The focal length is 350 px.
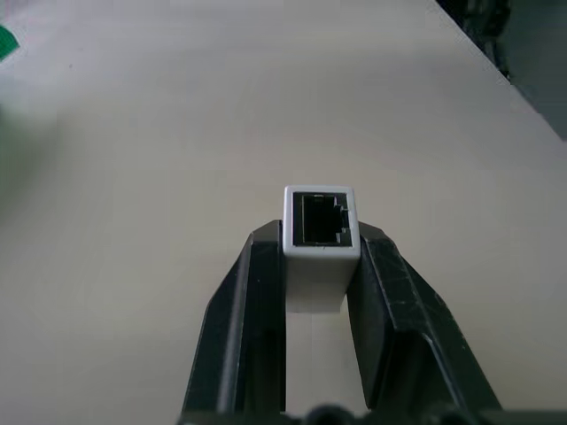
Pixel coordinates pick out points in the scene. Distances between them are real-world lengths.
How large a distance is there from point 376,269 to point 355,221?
0.01 m

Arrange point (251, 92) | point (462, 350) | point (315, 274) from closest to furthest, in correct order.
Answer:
point (462, 350), point (315, 274), point (251, 92)

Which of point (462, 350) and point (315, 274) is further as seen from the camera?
point (315, 274)

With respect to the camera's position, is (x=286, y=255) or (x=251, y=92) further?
(x=251, y=92)

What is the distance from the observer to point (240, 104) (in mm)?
194

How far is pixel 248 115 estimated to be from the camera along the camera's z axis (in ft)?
0.61

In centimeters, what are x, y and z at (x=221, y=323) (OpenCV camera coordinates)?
(-1.1, 2.0, 6.2)

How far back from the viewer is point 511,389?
0.09 m

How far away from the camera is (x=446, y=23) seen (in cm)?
28.2

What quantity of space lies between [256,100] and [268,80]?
25 millimetres

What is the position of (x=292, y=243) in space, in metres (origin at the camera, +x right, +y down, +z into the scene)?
(0.002, 0.007, 0.077)

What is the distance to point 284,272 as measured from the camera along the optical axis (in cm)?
8.1

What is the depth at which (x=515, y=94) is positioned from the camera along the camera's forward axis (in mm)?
207

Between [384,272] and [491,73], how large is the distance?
22.0 centimetres

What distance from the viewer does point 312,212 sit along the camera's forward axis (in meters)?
0.09

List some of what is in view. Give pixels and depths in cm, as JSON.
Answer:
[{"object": "white coupler", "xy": [320, 233], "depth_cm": 8.4}]

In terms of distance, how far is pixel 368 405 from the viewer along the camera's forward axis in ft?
0.23

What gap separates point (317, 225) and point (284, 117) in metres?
0.11
